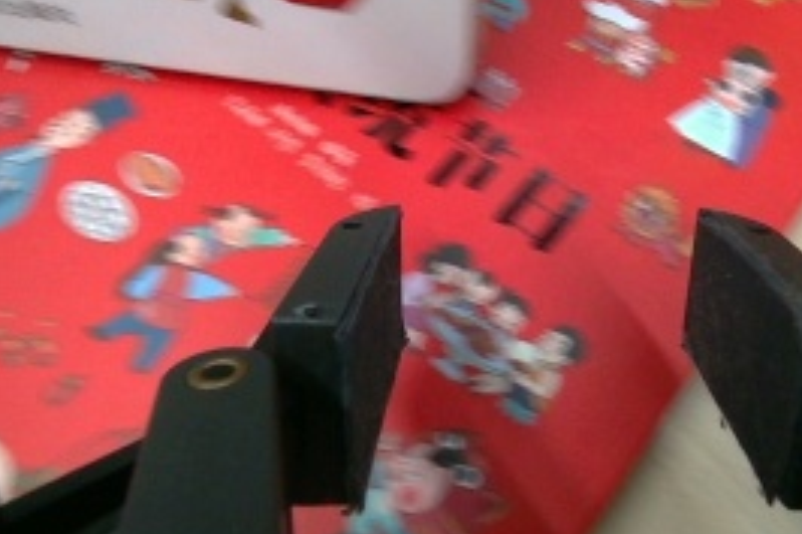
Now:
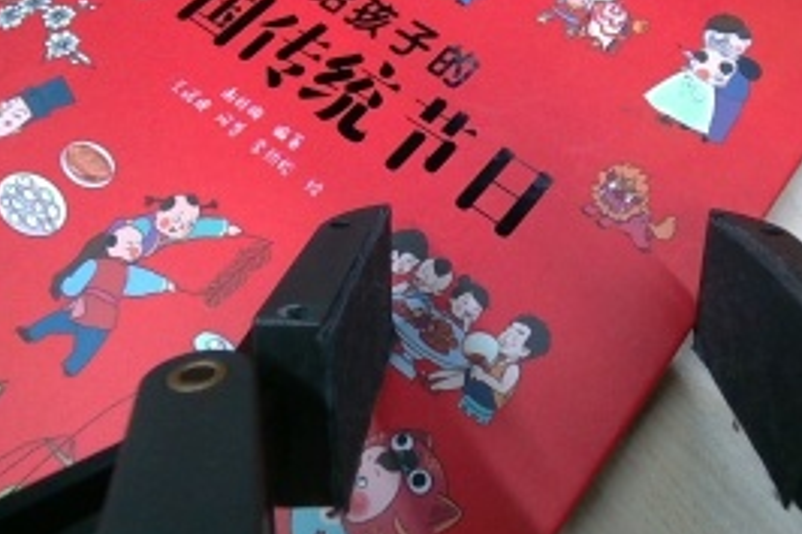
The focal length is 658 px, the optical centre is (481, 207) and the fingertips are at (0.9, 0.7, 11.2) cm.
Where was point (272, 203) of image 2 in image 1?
[325, 215]
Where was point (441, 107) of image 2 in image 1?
[482, 128]
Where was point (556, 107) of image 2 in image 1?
[589, 130]
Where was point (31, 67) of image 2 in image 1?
[93, 81]
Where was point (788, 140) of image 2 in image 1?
out of view
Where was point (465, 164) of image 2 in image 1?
[506, 182]
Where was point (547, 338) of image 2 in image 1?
[583, 347]
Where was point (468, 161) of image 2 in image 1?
[508, 180]
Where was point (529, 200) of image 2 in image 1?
[564, 218]
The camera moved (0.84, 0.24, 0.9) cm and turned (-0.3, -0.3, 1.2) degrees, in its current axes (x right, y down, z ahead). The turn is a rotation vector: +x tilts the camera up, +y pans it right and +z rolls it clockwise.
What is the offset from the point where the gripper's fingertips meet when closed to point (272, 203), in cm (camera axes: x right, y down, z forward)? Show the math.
Same point in image 1: (325, 215)
Lens distortion: small
Corrected for the turn = (325, 215) rotated by (0.3, 0.3, -1.2) degrees = (329, 215)
Disparity in x = 329 - 272 = 57 px
Pixels from centre = 329 - 481 = -152 px
Depth = (focal length * move right - pixels from centre * move ahead) / disparity = (658 * 0.84 - (-152) * 0.9) / 57 = (552.72 - (-136.8)) / 57 = 689.52 / 57 = 12.1 cm
Right of the camera = (x - centre x) * depth / focal length = (272 - 481) * 12.1 / 658 = -3.8 cm
Down from the camera = (y - centre y) * depth / focal length = (203 - 207) * 12.1 / 658 = -0.1 cm
Offset = (right, down, depth) - fingertips = (-3.8, -0.1, 12.1) - (0.9, 0.7, 11.2) = (-4.7, -0.8, 0.9) cm
Would the fingertips close on that exact spot? maybe
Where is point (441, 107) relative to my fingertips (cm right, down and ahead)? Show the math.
Same point in image 1: (482, 128)
Lens distortion: small
Corrected for the turn = (482, 128) rotated by (0.3, 0.3, -1.2) degrees = (484, 124)
Disparity in x = 484 - 441 = 43 px
Pixels from centre = 484 - 481 = 3 px
Depth = (focal length * move right - pixels from centre * move ahead) / disparity = (658 * 0.84 - 3 * 0.9) / 43 = (552.72 - 2.7) / 43 = 550.02 / 43 = 12.8 cm
Right of the camera = (x - centre x) * depth / focal length = (441 - 481) * 12.8 / 658 = -0.8 cm
Down from the camera = (y - centre y) * depth / focal length = (107 - 207) * 12.8 / 658 = -1.9 cm
Offset = (right, down, depth) - fingertips = (-0.8, -1.9, 12.8) - (0.9, 0.7, 11.2) = (-1.7, -2.6, 1.6) cm
Would the fingertips close on that exact spot? no
